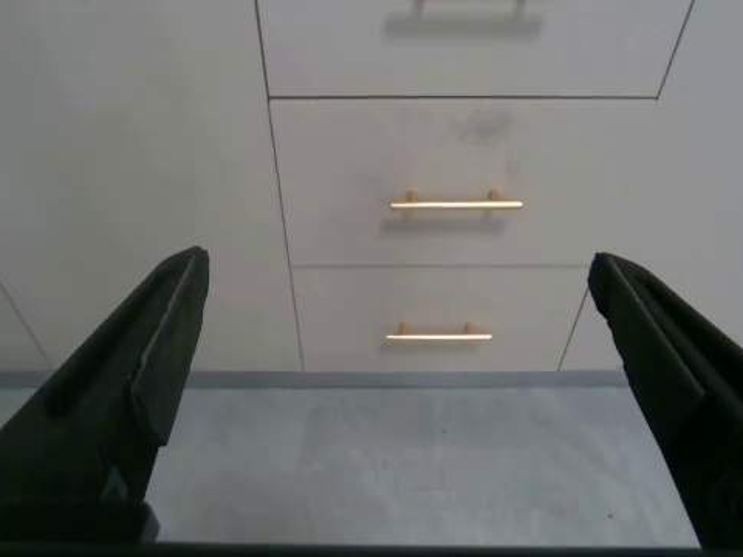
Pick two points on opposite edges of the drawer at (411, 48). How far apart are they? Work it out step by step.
Physical span ≈ 41.5 cm
Edges: (265, 48), (672, 48)
Span in pixels = 672 − 265 = 407 px
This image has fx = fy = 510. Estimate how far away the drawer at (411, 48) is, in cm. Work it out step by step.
Depth = focal length × physical span ÷ span in pixels = 510 × 41.5 ÷ 407 = 52.0 cm
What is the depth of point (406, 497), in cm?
74.6
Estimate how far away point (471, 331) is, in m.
0.798
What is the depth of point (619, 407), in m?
0.875
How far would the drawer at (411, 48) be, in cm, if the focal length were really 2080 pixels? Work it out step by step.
Depth = focal length × physical span ÷ span in pixels = 2080 × 41.5 ÷ 407 = 212.1 cm
